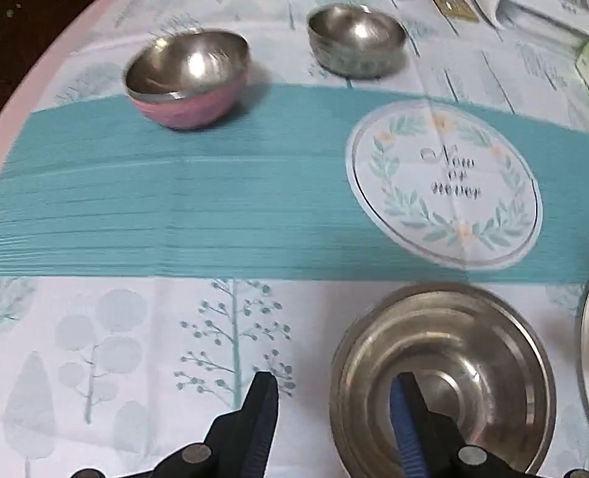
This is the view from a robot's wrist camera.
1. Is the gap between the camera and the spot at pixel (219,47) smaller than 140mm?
No
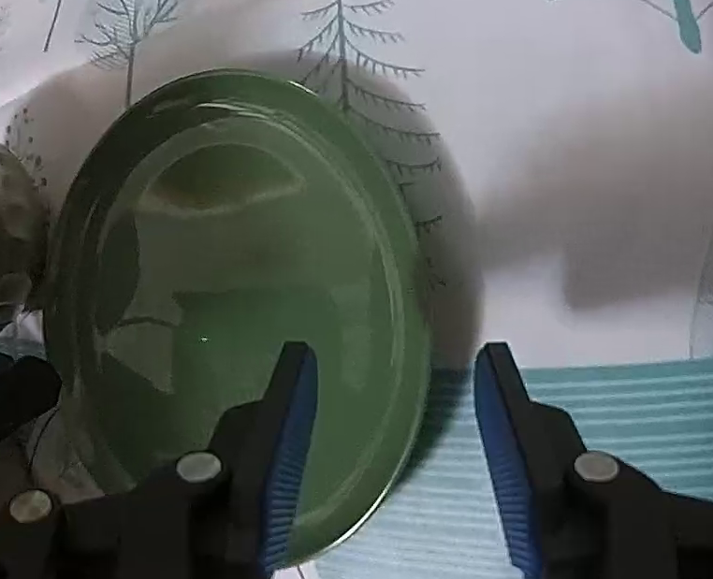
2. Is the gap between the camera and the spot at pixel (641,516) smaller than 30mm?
No
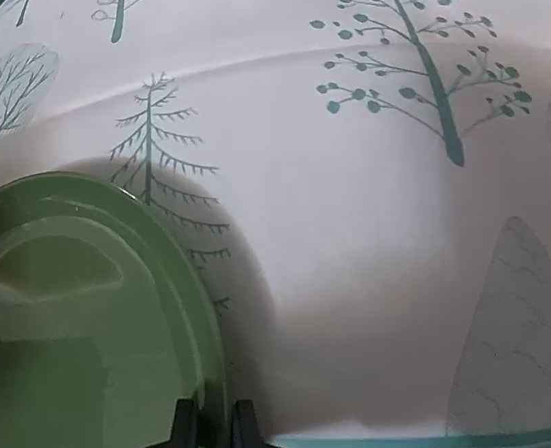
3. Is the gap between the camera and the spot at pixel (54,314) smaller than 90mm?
No
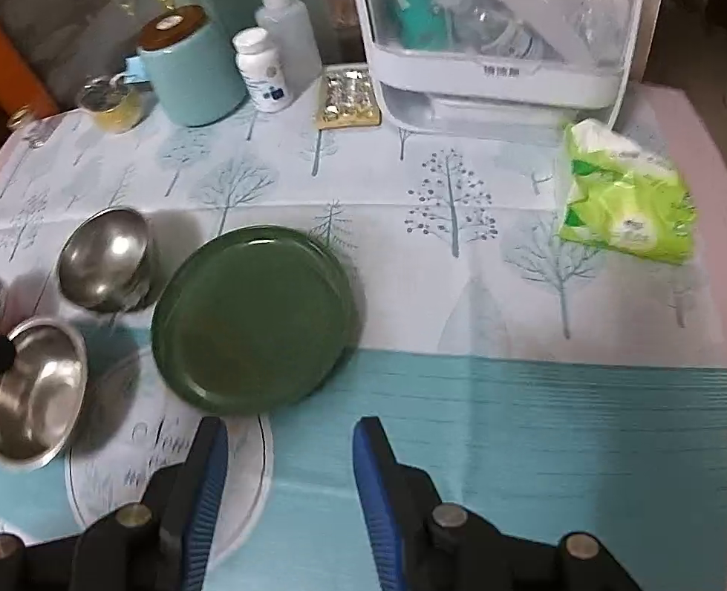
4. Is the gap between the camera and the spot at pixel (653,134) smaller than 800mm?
Yes
